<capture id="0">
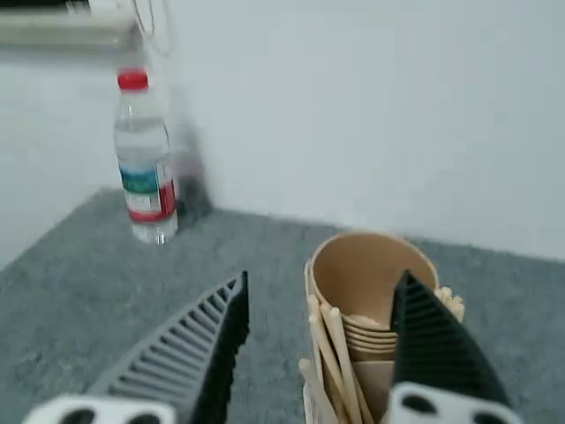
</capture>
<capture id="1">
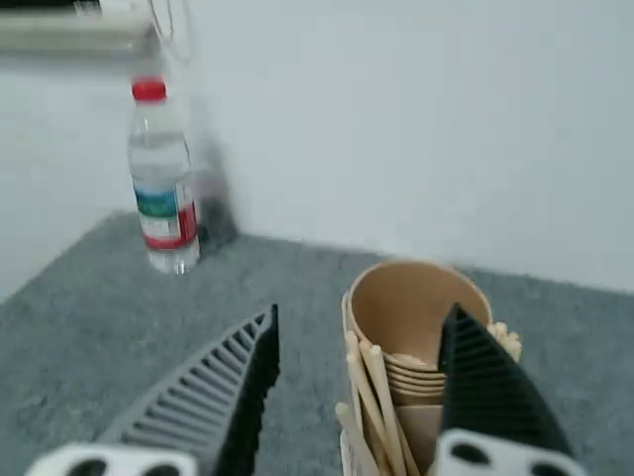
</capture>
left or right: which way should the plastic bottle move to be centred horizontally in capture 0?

Right

